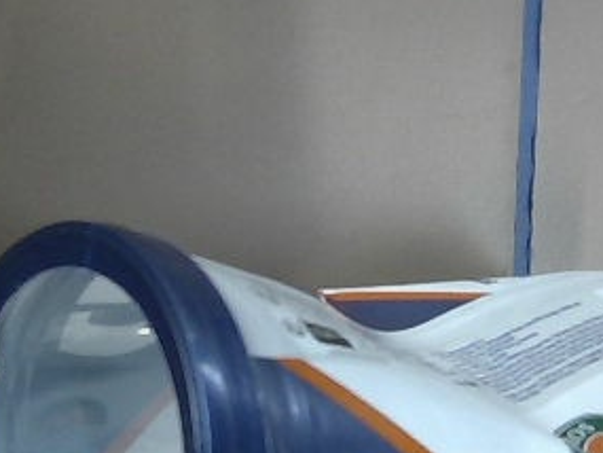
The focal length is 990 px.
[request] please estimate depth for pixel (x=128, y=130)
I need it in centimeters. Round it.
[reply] It's roughly 21 cm from the lens.
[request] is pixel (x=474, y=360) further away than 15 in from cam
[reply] no
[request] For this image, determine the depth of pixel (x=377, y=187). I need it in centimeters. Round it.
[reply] Depth: 26 cm.
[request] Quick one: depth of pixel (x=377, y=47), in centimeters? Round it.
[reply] Close to 25 cm.
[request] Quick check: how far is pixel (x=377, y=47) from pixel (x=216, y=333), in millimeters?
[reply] ~133 mm
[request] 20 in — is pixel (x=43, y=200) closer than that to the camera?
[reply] yes
